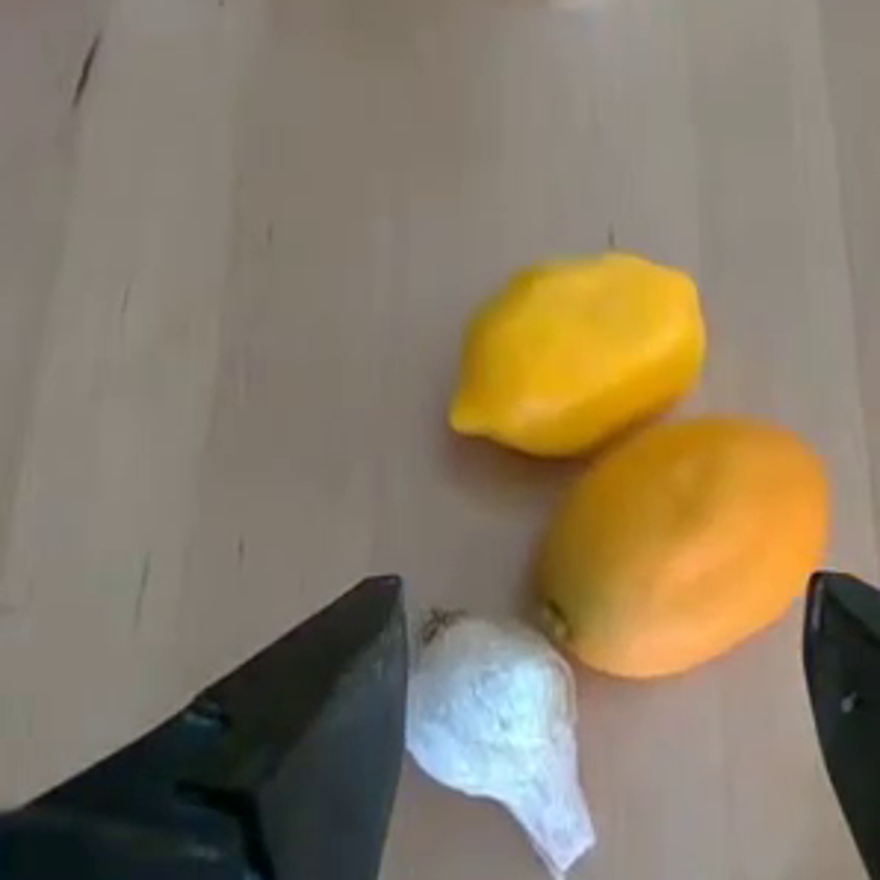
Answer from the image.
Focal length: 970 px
If you scatter-plot the objects' pixel coordinates on matplotlib's default y-up axes without inverting them, which of the orange lemon at (680, 544) or the garlic bulb is plotted lower?
Options: the garlic bulb | the orange lemon
Answer:
the orange lemon
A hand sweeping in sideways from the right side of the frame would come level with which one first, the orange lemon at (680, 544) or the garlic bulb?
Options: the orange lemon | the garlic bulb
Answer:
the orange lemon
Splitting the image with a vertical line between the garlic bulb and the orange lemon at (680, 544), is the orange lemon at (680, 544) in the right or left part?
Options: left | right
Answer:
right
